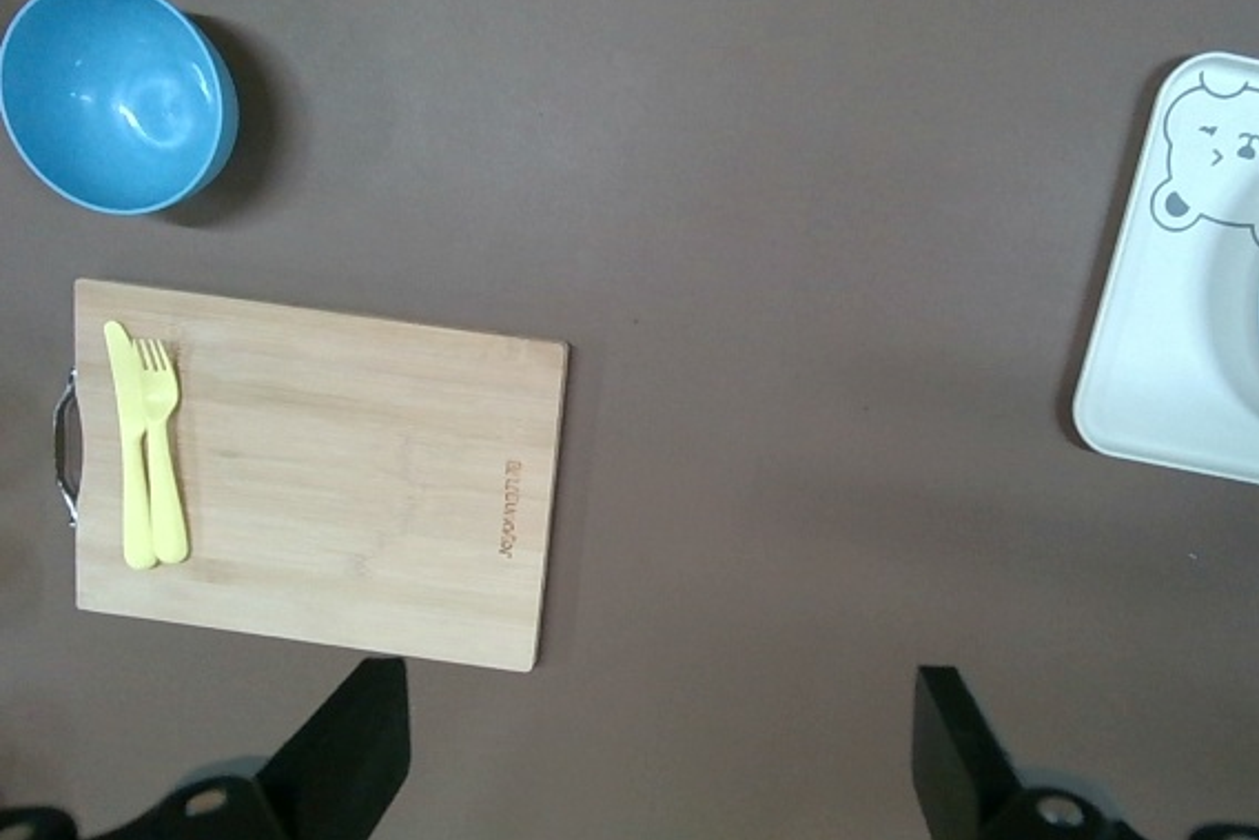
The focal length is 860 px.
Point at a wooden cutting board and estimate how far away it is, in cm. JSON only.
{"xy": [366, 462], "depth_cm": 58.5}
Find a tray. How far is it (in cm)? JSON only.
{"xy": [1180, 391], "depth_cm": 58.1}
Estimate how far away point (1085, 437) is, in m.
0.581
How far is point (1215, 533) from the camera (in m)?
0.601
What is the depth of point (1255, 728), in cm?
62.5
